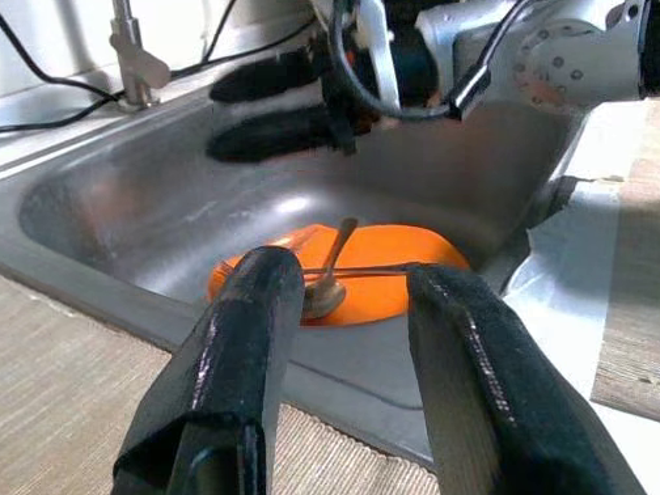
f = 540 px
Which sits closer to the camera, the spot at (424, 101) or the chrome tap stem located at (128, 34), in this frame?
The spot at (424, 101).
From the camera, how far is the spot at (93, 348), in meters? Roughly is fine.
0.23 m.
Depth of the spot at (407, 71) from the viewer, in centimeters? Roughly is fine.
31 cm.
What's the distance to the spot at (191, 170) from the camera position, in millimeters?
563 mm.
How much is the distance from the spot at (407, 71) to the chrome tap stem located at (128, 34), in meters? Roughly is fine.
0.34 m.
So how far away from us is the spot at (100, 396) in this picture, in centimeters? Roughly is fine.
21 cm.
